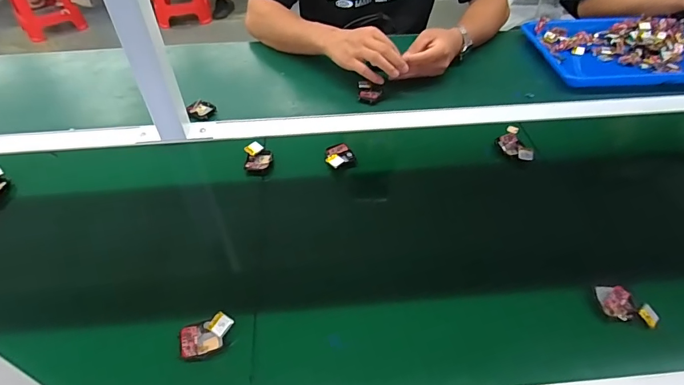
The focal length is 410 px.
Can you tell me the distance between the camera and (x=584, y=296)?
43.4 cm

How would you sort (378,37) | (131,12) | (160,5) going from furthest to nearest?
(160,5), (378,37), (131,12)

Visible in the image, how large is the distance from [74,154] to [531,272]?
72.9 cm

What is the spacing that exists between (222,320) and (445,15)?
0.890m

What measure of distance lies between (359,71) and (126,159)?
0.402 metres

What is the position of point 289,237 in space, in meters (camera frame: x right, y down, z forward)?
(-0.120, 0.103, 0.929)

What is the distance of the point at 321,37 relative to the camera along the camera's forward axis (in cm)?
73.2

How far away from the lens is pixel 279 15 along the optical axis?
0.794 meters

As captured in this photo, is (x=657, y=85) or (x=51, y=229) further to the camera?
(x=657, y=85)

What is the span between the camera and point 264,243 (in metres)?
0.911

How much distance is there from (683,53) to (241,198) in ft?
3.083

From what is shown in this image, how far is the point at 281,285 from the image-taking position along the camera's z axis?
0.929 meters

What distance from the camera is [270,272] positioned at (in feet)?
3.012

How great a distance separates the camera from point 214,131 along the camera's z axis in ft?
2.144

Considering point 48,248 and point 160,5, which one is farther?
point 160,5

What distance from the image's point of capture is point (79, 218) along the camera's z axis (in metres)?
0.630

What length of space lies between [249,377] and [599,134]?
1.259 meters

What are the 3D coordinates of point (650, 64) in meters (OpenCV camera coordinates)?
(0.577, -0.239, 0.767)

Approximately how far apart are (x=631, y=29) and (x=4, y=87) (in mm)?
1227

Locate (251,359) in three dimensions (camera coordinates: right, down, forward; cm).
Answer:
(-8.8, 16.2, 39.7)

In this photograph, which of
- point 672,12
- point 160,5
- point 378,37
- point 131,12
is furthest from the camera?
point 160,5

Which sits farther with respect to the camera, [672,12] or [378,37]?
[672,12]

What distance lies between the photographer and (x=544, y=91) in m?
0.736
